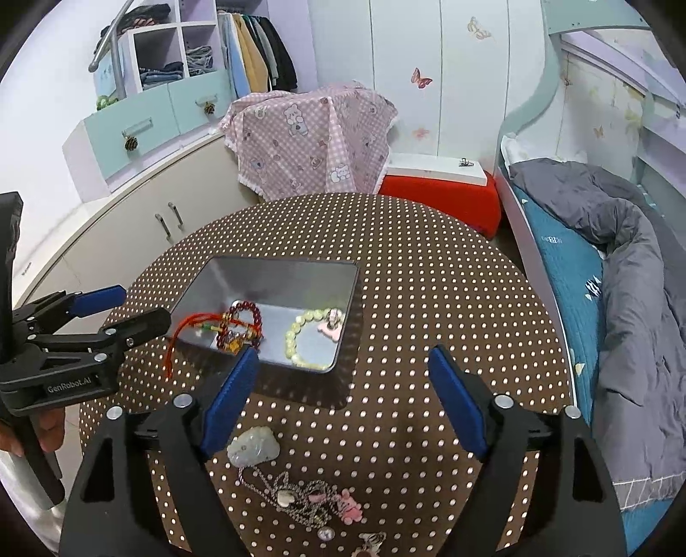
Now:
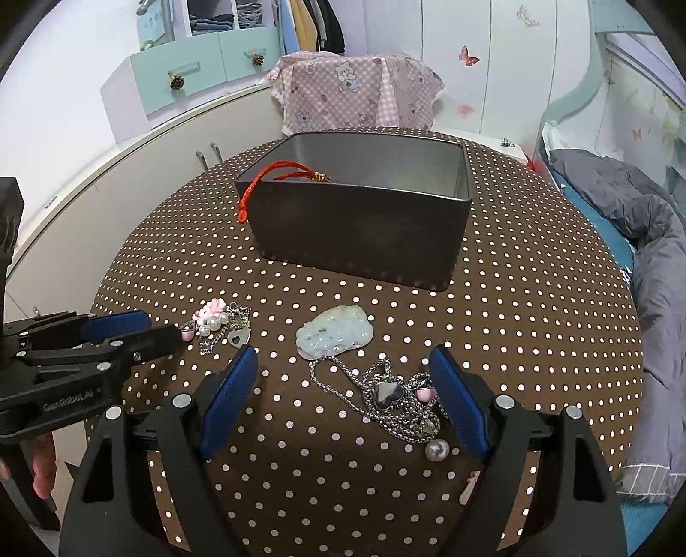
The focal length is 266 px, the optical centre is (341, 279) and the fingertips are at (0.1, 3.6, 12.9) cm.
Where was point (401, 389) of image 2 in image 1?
[295, 495]
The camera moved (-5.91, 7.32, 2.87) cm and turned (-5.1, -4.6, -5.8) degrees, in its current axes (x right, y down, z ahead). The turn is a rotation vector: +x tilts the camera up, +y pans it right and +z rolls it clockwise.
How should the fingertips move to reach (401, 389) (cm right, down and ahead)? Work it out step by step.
Match in image 1: (295, 495)
Lens distortion: too large to triangulate
Depth ≈ 11.2 cm
Right of the camera ≈ 2.7 cm
Down from the camera ≈ 5.0 cm
From the fingertips = (right, down, depth) - fingertips = (2.7, 5.0, 11.2) - (0.1, 3.6, 12.9) = (2.6, 1.4, -1.7) cm
Would closing now pinch that exact spot? maybe
